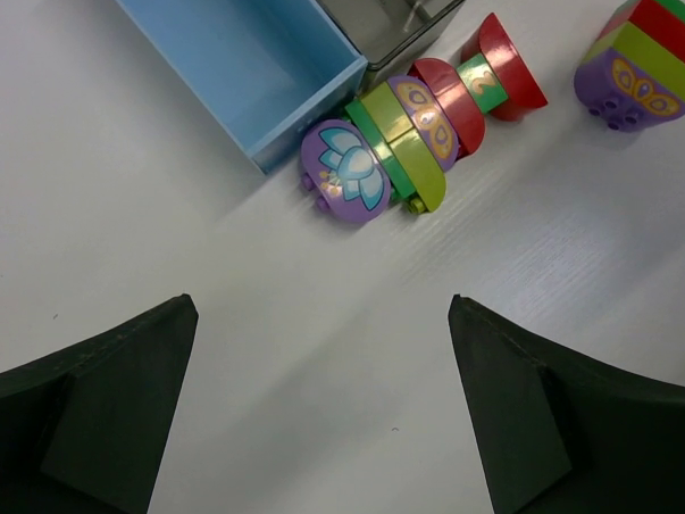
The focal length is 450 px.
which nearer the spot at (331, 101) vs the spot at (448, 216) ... the spot at (331, 101)
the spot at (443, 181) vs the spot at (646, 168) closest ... the spot at (443, 181)
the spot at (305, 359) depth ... 11.4 inches
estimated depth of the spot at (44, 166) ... 10.7 inches
